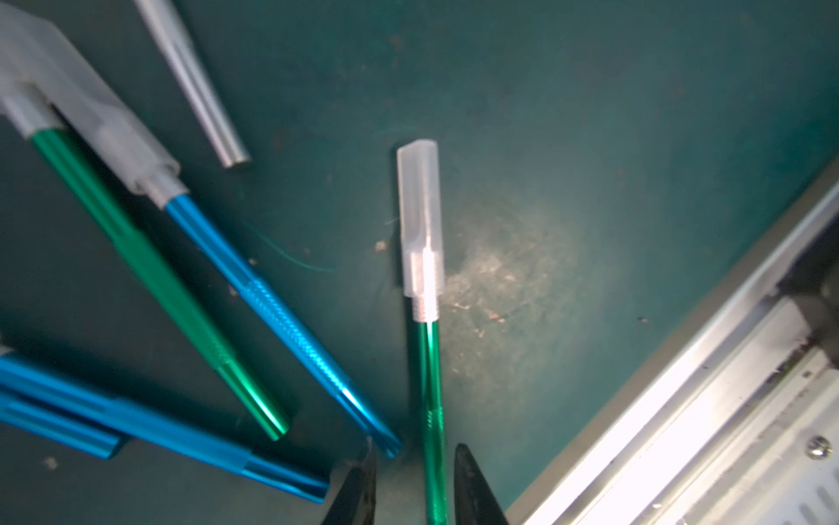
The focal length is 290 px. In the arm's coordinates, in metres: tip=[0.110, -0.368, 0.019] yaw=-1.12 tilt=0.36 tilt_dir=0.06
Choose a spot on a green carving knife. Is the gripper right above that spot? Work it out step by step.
Green carving knife: pixel (428, 363)
Where the gripper would land: (412, 432)
Offset right in the image ≈ 0.004 m
Offset up in the image ≈ 0.026 m
Image right, in the arm's axes = (cos(yaw), sin(yaw)) = (cos(-1.12), sin(-1.12)) = (0.436, -0.900)
Image up, in the arm's axes = (-sin(yaw), cos(yaw)) = (0.900, 0.436)
Move = offset right × image right + offset up × image up = 0.004 × (0.436, -0.900) + 0.026 × (0.900, 0.436) = (0.025, 0.008) m
Goal = tip + move = (0.110, -0.368) + (0.025, 0.008) = (0.135, -0.360) m
Distance to move = √(0.025² + 0.008²) = 0.026 m
Lined up (within 0.02 m)? 0.026 ≥ 0.02, so no
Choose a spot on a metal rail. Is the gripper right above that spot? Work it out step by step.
Metal rail: pixel (681, 409)
Where the gripper would land: (412, 432)
Offset right in the image ≈ 0.108 m
Offset up in the image ≈ -0.001 m
Image right, in the arm's axes = (cos(yaw), sin(yaw)) = (cos(-1.12), sin(-1.12)) = (0.436, -0.900)
Image up, in the arm's axes = (-sin(yaw), cos(yaw)) = (0.900, 0.436)
Move = offset right × image right + offset up × image up = 0.108 × (0.436, -0.900) + (-0.001) × (0.900, 0.436) = (0.046, -0.098) m
Goal = tip + move = (0.110, -0.368) + (0.046, -0.098) = (0.156, -0.466) m
Distance to move = √(0.046² + (-0.098)²) = 0.108 m
Lined up (within 0.02 m)? 0.108 ≥ 0.02, so no
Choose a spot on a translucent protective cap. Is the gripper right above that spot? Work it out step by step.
Translucent protective cap: pixel (420, 218)
Where the gripper would land: (412, 432)
Offset right in the image ≈ 0.002 m
Offset up in the image ≈ 0.068 m
Image right, in the arm's axes = (cos(yaw), sin(yaw)) = (cos(-1.12), sin(-1.12)) = (0.436, -0.900)
Image up, in the arm's axes = (-sin(yaw), cos(yaw)) = (0.900, 0.436)
Move = offset right × image right + offset up × image up = 0.002 × (0.436, -0.900) + 0.068 × (0.900, 0.436) = (0.062, 0.028) m
Goal = tip + move = (0.110, -0.368) + (0.062, 0.028) = (0.172, -0.340) m
Distance to move = √(0.062² + 0.028²) = 0.068 m
Lined up (within 0.02 m)? 0.068 ≥ 0.02, so no
